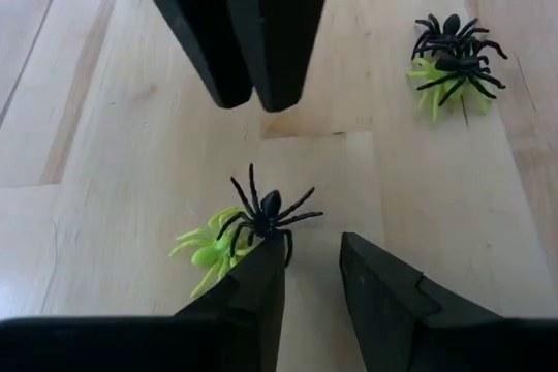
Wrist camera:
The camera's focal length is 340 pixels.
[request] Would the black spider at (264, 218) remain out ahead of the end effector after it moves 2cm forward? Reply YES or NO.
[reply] NO.
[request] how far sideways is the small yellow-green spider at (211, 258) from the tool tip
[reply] Left: 35mm.
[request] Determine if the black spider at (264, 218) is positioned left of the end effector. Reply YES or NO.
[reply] YES.
